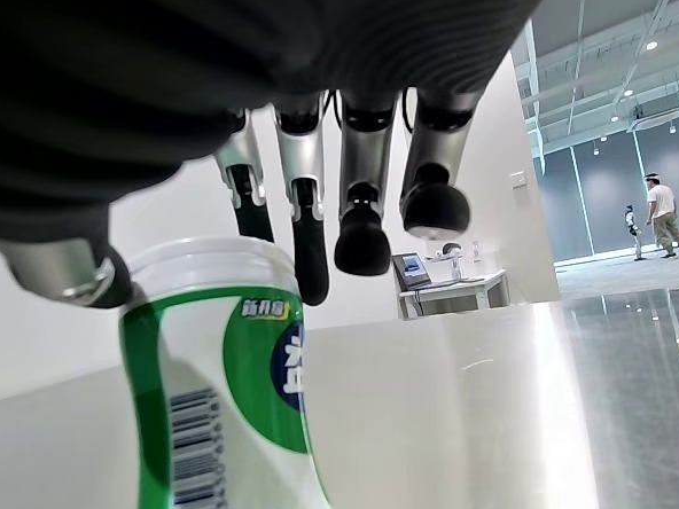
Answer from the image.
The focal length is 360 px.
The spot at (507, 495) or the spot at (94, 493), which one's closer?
The spot at (507, 495).
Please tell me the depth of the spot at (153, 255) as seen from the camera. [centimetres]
9.5 cm.
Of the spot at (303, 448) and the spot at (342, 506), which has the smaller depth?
The spot at (303, 448).
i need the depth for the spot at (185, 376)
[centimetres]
8.5 cm.
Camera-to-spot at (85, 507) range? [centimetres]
20.5 cm.
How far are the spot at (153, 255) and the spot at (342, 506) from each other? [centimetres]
16.5 cm.
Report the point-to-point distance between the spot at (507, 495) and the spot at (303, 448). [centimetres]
13.9 cm.
